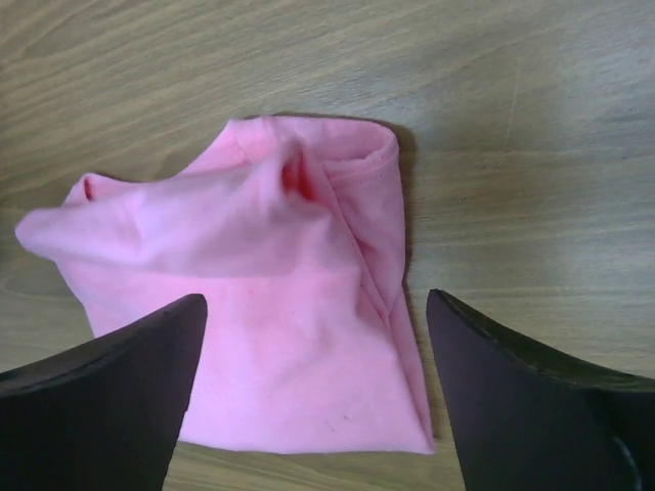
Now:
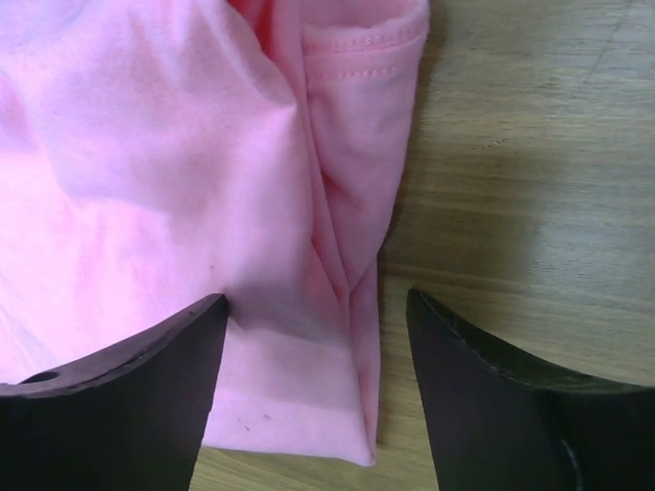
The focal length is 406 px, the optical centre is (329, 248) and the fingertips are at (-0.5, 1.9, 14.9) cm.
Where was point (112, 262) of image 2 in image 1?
[229, 315]
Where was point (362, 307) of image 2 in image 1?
[399, 323]
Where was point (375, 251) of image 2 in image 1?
[399, 281]
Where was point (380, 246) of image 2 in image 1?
[402, 277]
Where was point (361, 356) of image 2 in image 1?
[406, 362]
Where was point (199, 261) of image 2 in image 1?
[286, 310]
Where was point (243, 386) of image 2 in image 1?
[325, 395]
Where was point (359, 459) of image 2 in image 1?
[419, 443]
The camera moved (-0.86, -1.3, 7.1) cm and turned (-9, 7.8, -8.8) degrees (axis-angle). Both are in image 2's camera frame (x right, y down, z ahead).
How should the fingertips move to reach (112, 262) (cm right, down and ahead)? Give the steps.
Match in image 1: (229, 315)
Lens distortion: small
Corrected for the turn = (229, 315) rotated by (9, -7.8, 8.8) degrees = (165, 231)
Disparity in x = 165 - 112 = 53 px
Pixels from centre = 165 - 329 = -164 px
Depth = (focal length · move right - pixels from centre · move ahead) / disparity = (406 · (-0.86) - (-164) · 7.1) / 53 = (-349.16 - (-1164.4)) / 53 = 815.24 / 53 = 15.4 cm
Right of the camera = (x - centre x) · depth / focal length = (112 - 329) · 15.4 / 406 = -8.2 cm
Down from the camera = (y - centre y) · depth / focal length = (262 - 248) · 15.4 / 406 = 0.5 cm
Offset = (right, down, depth) - fingertips = (-8.2, 0.5, 15.4) - (-0.5, 1.9, 14.9) = (-7.7, -1.4, 0.5) cm
Is that point where the fingertips would close? no
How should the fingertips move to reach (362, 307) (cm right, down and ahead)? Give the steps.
Match in image 1: (399, 323)
Lens distortion: small
Corrected for the turn = (399, 323) rotated by (9, -7.8, 8.8) degrees = (335, 263)
Disparity in y = 263 - 307 = -44 px
Pixels from centre = 263 - 248 = 15 px
Depth = (focal length · move down - pixels from centre · move ahead) / disparity = (406 · (-1.3) - 15 · 7.1) / (-44) = (-527.8 - 106.5) / (-44) = -634.3 / (-44) = 14.4 cm
Right of the camera = (x - centre x) · depth / focal length = (362 - 329) · 14.4 / 406 = 1.2 cm
Down from the camera = (y - centre y) · depth / focal length = (307 - 248) · 14.4 / 406 = 2.1 cm
Offset = (right, down, depth) - fingertips = (1.2, 2.1, 14.4) - (-0.5, 1.9, 14.9) = (1.7, 0.2, -0.5) cm
Is that point where the fingertips would close? yes
